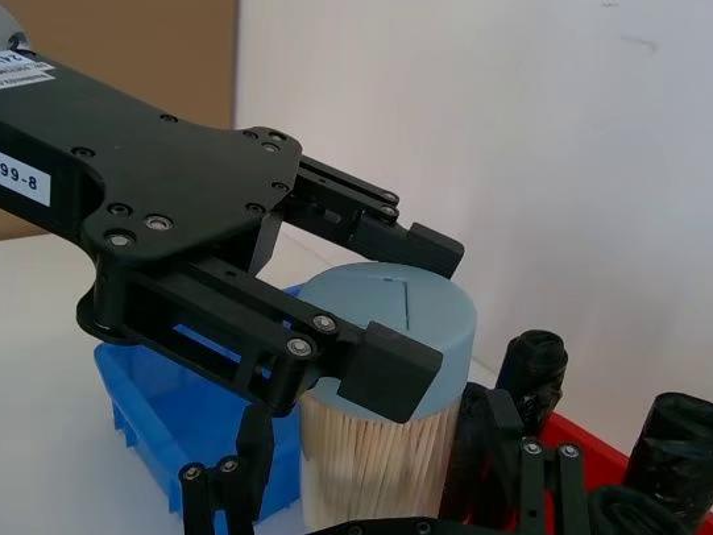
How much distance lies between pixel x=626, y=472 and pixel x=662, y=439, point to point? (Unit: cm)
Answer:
Approximately 4 cm.
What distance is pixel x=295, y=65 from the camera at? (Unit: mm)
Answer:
700 mm or so.
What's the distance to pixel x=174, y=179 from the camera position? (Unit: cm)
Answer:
Approximately 15 cm.
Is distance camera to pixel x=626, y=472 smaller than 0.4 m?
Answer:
yes
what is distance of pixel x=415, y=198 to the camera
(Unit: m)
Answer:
I'd estimate 0.60 m.
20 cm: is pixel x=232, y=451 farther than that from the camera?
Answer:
yes
